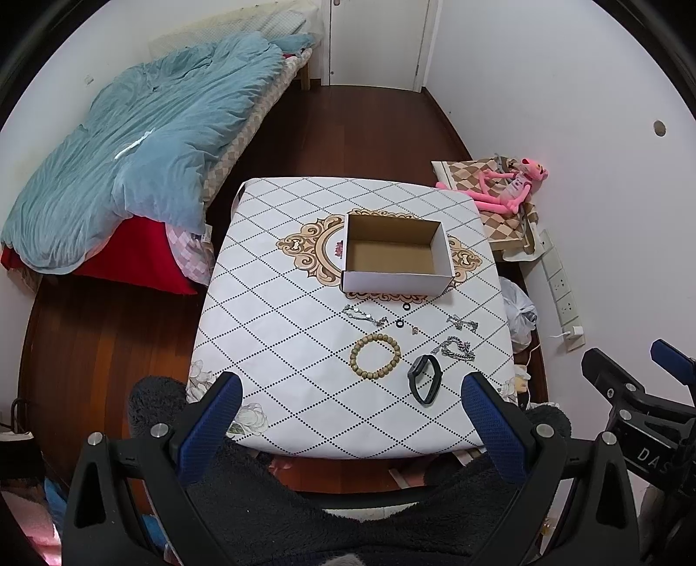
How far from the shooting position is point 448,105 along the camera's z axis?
150.2cm

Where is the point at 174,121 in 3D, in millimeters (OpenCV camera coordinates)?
(-482, -480, 498)

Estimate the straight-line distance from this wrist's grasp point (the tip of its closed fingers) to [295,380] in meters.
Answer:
0.289

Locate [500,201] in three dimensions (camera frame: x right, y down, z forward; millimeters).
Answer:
(600, -374, 890)

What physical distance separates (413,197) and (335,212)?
7.42 inches

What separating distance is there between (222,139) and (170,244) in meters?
0.329

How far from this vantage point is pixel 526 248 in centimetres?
83.2

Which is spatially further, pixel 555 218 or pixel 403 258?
pixel 555 218

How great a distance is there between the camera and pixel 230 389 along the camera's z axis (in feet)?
0.321

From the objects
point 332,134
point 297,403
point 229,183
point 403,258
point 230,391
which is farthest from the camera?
point 332,134

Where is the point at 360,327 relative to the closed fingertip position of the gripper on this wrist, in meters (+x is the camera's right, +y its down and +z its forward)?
(0.019, 0.017, 0.306)

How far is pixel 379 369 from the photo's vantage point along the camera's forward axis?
0.405 m

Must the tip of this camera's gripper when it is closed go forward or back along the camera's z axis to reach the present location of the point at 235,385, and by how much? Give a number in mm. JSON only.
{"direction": "back", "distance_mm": 28}

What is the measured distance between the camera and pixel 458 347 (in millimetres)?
425

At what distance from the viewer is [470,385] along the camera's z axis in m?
0.101

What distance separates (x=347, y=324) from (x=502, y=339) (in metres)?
0.288

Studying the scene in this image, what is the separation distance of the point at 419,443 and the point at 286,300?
321 mm

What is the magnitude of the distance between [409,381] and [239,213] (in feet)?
1.583

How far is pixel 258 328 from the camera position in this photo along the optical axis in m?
0.425

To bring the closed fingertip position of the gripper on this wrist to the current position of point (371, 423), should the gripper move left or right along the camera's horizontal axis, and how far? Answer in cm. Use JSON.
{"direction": "right", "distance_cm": 3.3}

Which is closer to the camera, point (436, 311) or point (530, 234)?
point (436, 311)

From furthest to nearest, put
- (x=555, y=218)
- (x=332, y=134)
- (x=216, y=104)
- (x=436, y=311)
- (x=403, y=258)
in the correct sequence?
1. (x=332, y=134)
2. (x=555, y=218)
3. (x=216, y=104)
4. (x=403, y=258)
5. (x=436, y=311)

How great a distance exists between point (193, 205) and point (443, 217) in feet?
1.840

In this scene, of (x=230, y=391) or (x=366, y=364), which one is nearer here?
(x=230, y=391)

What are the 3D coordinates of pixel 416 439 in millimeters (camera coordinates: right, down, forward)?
(102, 218, 356)

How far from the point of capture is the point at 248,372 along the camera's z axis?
390 mm

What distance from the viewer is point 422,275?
40.5 cm
